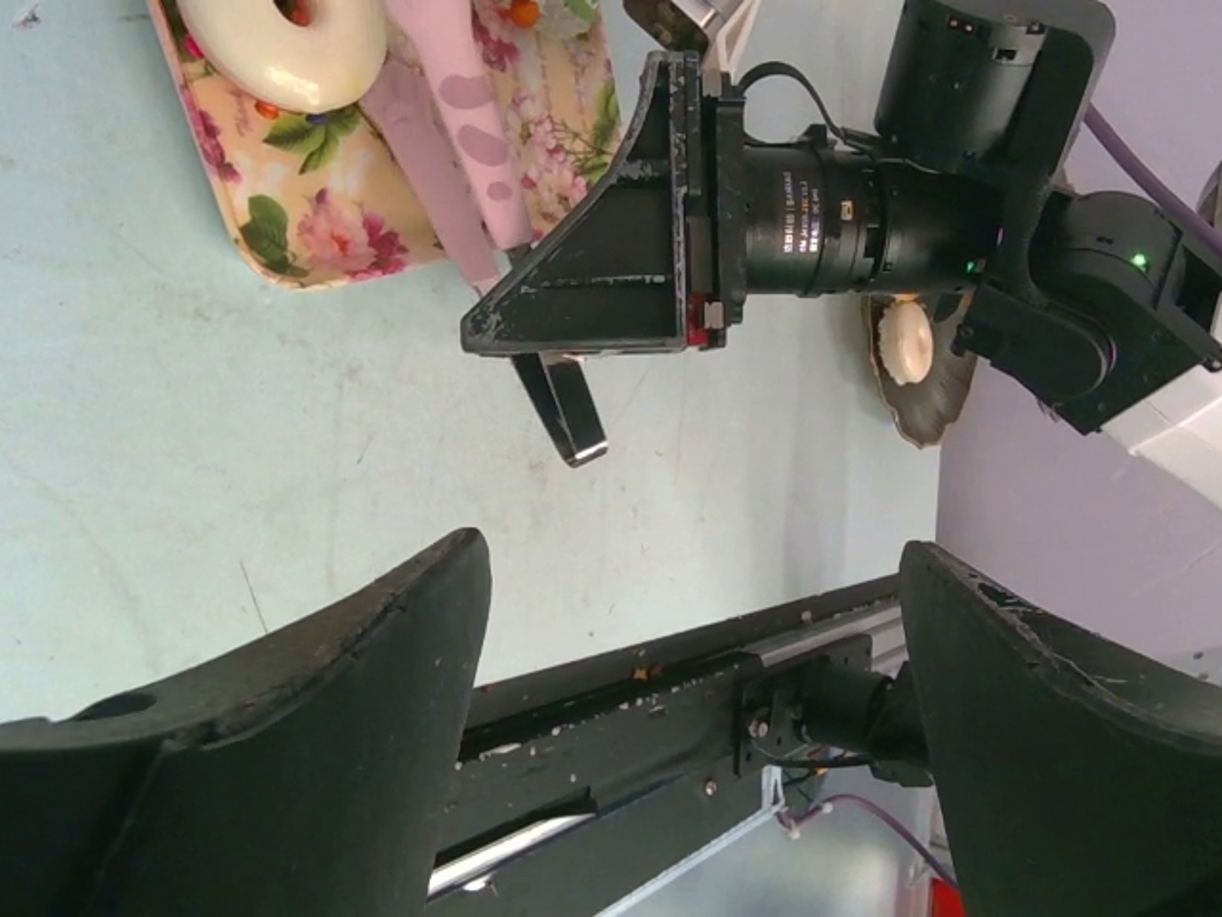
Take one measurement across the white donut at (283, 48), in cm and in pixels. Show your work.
Physical size ≈ 6.0 cm
Edges: (207, 57), (384, 57)
Size in the image = 384 - 207 = 177 px
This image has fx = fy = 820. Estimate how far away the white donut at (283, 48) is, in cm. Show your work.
Depth = focal length · physical size / size in the image = 820 · 6.0 / 177 = 27.8 cm
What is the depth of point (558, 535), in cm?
43.7
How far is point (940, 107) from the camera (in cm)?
28.4
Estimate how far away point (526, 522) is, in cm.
41.9
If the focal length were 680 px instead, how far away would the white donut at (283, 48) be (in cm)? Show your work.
Depth = focal length · physical size / size in the image = 680 · 6.0 / 177 = 23.1 cm
